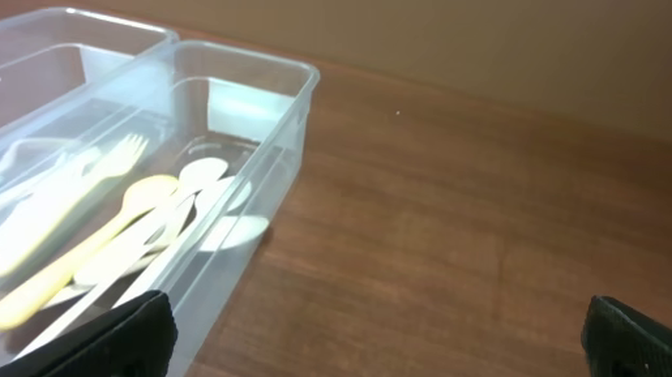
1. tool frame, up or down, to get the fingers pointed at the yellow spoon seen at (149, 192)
The gripper should go down.
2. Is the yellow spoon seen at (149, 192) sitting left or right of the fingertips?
From what I can see, left.
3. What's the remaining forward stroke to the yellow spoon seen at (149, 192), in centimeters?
About 22.2 centimeters, forward only.
